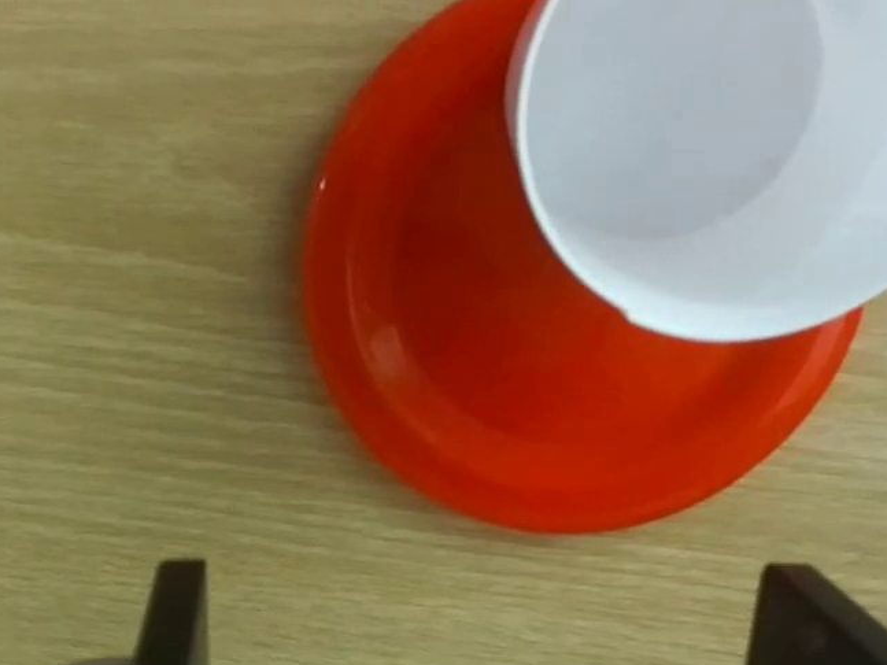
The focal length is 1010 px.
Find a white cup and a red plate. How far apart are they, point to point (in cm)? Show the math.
White cup: pixel (758, 119), depth ≈ 23.8 cm
Red plate: pixel (569, 421), depth ≈ 26.0 cm
Gap in the image plane ≈ 8.0 cm
Depth gap = 26.0 − 23.8 = 2.2 cm
Distance = √(gap in the image plane² + depth gap²) = √(8.0² + 2.2²) = 8.3 cm
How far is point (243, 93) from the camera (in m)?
0.256
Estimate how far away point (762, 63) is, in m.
0.236
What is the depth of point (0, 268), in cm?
27.0
